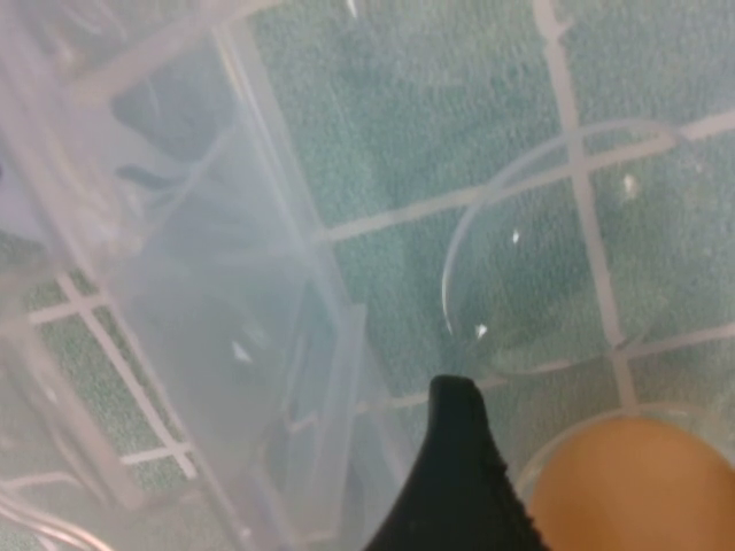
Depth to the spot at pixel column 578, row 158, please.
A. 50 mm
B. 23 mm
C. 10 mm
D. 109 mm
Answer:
D
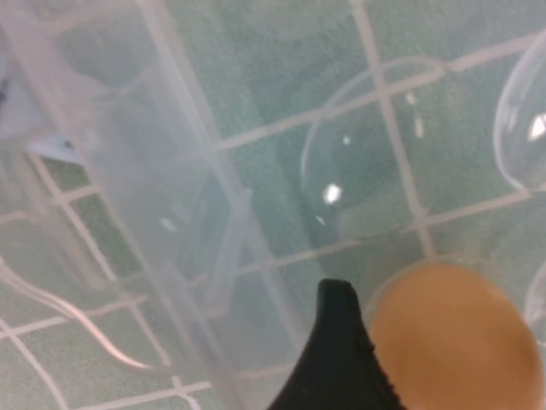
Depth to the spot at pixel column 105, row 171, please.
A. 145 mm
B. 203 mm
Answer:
A
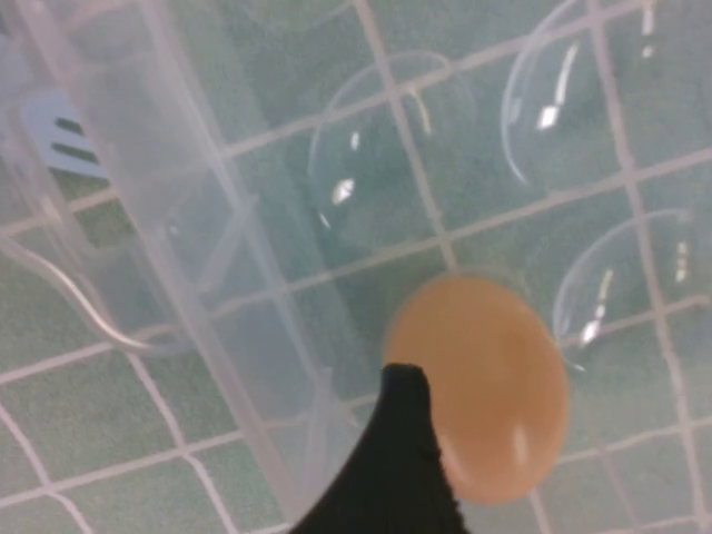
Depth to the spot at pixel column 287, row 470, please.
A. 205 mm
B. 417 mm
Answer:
A
